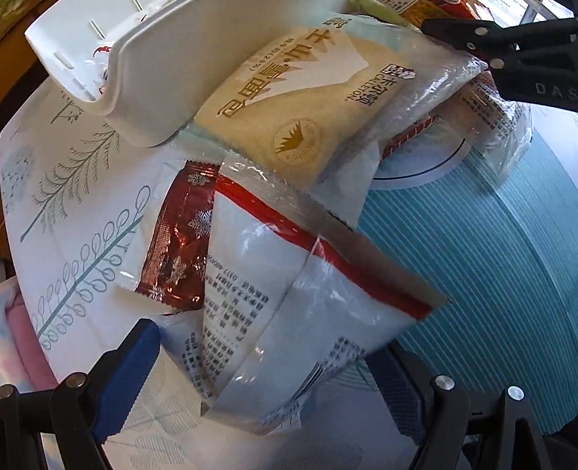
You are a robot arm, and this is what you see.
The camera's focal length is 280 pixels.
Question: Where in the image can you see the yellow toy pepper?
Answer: Can't see any yellow toy pepper

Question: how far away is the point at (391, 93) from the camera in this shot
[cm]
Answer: 10.5 centimetres

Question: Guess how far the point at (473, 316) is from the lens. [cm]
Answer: 12.9 centimetres

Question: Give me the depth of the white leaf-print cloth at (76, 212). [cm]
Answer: 15.8 centimetres

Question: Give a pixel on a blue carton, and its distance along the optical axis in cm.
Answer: Not in this picture

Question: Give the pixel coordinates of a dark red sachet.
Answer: (182, 239)

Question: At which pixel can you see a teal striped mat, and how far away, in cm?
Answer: (488, 258), 13.8 centimetres

